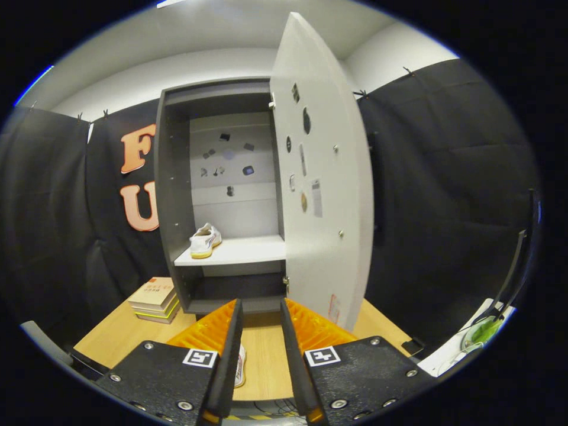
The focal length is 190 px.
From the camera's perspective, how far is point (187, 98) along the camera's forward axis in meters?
0.449

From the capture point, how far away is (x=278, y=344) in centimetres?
44.5

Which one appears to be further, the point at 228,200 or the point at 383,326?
the point at 228,200

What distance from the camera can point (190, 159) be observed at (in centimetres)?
69.5

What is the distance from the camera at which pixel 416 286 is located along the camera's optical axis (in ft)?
2.866

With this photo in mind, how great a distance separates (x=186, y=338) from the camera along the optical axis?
0.078m

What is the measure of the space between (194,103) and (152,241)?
77.2cm

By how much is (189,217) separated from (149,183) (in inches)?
15.84

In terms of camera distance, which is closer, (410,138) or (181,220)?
(181,220)

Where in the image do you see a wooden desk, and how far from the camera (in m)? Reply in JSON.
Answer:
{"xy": [261, 361], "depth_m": 0.368}

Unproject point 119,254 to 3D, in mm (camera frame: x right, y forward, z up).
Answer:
(-910, 775, -259)

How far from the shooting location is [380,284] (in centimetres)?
106.7

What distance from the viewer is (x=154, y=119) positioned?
2.548 ft

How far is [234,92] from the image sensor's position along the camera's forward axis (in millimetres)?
478

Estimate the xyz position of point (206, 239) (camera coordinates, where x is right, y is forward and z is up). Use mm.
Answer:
(-217, 508, -84)

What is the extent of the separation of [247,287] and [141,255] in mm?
667

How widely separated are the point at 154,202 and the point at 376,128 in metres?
1.344

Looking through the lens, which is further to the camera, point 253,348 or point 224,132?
point 224,132
